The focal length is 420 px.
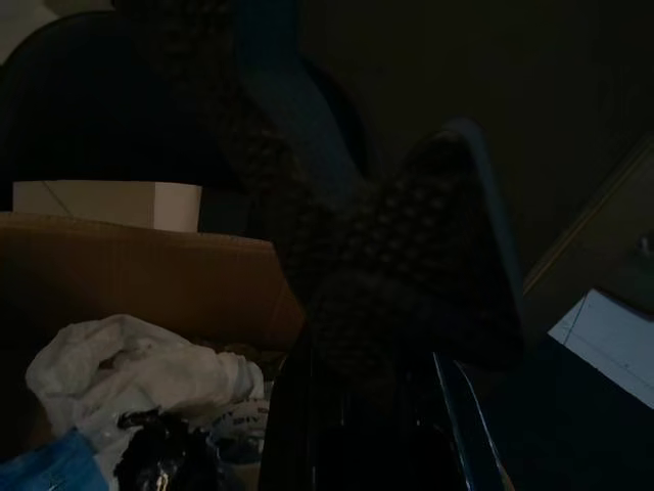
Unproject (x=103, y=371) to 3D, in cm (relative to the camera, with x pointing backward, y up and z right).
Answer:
(-40.0, -12.1, -22.1)

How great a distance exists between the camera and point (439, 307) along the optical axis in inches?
2.11

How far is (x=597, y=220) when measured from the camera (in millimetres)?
482

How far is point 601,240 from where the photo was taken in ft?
1.595

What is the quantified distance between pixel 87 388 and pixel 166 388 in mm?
70

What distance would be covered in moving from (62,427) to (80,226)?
17.8 centimetres

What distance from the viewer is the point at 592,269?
501mm

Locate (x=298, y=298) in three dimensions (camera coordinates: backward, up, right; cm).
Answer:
(-6.2, -0.8, -0.5)

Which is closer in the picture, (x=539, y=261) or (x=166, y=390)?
(x=166, y=390)

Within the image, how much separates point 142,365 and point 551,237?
19.43 inches

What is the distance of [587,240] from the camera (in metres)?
0.495

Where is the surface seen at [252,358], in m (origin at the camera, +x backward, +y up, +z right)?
(-0.523, -0.141, -0.099)

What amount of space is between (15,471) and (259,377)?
0.674 feet

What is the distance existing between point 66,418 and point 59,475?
5.2cm

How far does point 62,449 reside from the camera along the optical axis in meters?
0.328

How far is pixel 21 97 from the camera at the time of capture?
1.387 ft

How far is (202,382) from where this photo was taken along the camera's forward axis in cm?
38.8

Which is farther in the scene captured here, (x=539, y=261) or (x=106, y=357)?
(x=539, y=261)

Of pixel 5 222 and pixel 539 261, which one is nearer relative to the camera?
pixel 5 222

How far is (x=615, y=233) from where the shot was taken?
47.5 cm

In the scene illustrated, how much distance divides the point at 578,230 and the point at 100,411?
0.545m
